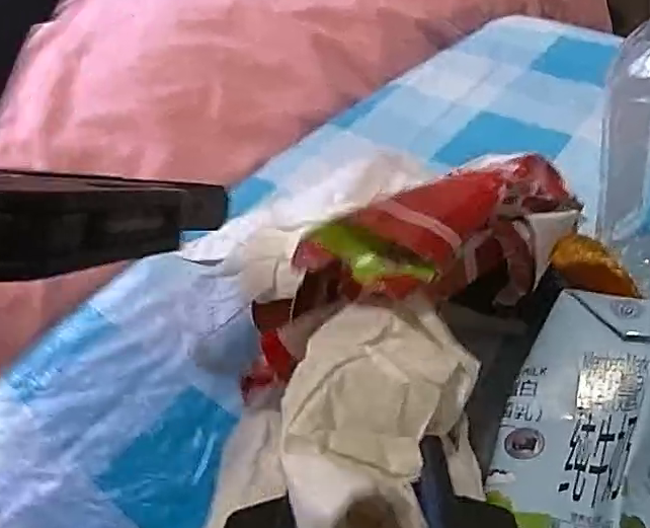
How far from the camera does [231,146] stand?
35.0 centimetres

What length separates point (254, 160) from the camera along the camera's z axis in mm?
349

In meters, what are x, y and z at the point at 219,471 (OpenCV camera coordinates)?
(-0.035, 0.066, 0.191)

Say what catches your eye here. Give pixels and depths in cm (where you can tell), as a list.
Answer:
- red snack wrapper (452,225): 16.1 cm
- tissue (330,205)
- milk carton (614,438): 14.2 cm

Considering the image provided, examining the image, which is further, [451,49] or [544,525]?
[451,49]

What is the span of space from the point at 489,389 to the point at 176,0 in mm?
420

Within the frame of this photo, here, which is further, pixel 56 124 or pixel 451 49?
pixel 451 49

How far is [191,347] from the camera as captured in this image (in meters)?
0.253

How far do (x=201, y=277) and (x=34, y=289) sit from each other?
90 millimetres

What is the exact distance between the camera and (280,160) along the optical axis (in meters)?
0.341

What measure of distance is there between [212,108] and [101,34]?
17.8 centimetres

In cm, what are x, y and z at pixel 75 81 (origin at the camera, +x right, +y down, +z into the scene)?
(-17.6, -12.9, 40.0)

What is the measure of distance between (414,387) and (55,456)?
16.8 cm

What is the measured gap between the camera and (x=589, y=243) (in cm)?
18.9

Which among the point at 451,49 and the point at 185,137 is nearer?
the point at 185,137

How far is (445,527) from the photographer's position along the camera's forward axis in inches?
3.55

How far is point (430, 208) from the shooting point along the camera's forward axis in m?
0.164

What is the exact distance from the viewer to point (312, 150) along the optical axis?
1.120 ft
